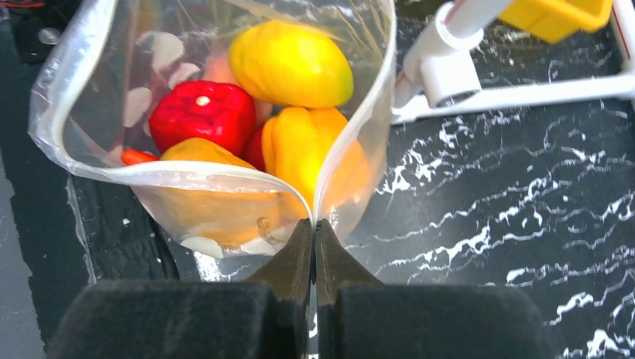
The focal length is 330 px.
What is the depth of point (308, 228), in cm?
13.0
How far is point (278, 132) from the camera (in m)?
0.220
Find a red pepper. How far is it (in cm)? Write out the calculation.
Pixel: (206, 110)
Edge pixels: (151, 115), (255, 119)
Size in pixels = √((255 - 151)² + (119 - 115)²) = 104 px
Physical size ≈ 7.3 cm
Distance = focal length × physical size / size in pixels = 330 × 7.3 / 104 = 23.2 cm
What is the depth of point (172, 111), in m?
0.229
